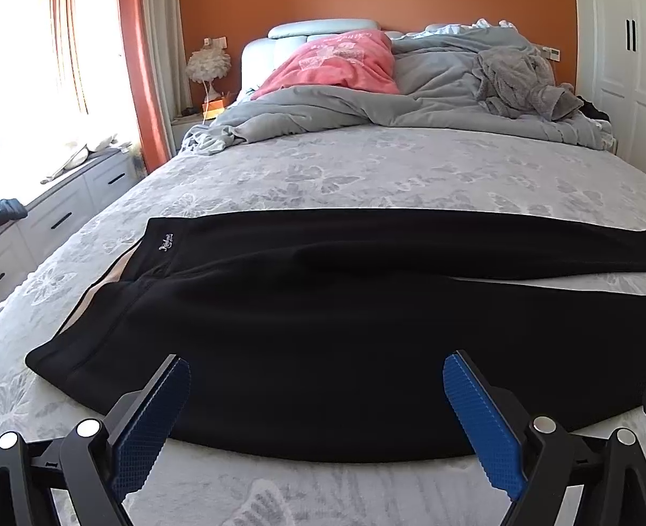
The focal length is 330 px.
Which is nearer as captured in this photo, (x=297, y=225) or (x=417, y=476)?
(x=417, y=476)

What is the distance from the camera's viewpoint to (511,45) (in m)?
1.31

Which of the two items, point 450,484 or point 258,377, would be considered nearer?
point 450,484

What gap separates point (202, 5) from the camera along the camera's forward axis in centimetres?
163.0

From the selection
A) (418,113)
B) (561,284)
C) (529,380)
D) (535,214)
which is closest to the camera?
(529,380)

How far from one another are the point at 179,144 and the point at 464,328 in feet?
6.62

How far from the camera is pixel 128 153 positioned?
162.9 cm

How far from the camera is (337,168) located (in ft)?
2.29

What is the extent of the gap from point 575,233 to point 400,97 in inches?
34.07

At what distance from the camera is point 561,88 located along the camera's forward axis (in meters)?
0.95

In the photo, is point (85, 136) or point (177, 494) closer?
point (177, 494)

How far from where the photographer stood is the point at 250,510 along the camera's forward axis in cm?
17.1

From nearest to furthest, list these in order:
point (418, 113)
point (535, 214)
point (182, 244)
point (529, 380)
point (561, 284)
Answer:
point (529, 380)
point (561, 284)
point (182, 244)
point (535, 214)
point (418, 113)

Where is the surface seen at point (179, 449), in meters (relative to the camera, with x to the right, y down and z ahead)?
(-0.110, 0.142, 0.207)

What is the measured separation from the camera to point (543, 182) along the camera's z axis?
62.1cm

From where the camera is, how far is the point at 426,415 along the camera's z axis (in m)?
0.22

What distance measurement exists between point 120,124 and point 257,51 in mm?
907

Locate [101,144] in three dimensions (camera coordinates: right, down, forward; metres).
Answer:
(-1.168, -0.630, 1.385)

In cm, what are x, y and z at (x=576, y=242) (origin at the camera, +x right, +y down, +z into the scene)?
(37.8, -3.1, 38.6)

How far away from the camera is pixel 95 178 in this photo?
4.570ft

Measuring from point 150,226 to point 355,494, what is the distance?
1.564ft

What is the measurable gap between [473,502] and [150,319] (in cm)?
32.6

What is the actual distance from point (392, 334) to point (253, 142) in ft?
2.75
